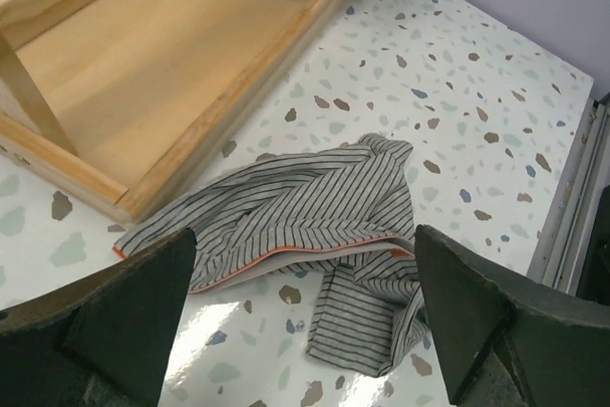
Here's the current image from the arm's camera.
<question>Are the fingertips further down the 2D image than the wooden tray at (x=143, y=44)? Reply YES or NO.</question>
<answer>YES</answer>
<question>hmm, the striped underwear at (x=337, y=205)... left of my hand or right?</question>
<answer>Right</answer>
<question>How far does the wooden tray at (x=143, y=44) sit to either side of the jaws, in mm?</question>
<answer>185 mm left</answer>
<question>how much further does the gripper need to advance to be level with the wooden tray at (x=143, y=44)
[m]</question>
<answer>Approx. 0.295 m</answer>
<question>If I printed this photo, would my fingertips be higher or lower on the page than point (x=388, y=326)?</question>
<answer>Higher</answer>
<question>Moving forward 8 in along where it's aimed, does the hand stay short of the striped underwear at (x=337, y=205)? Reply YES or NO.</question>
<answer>NO</answer>
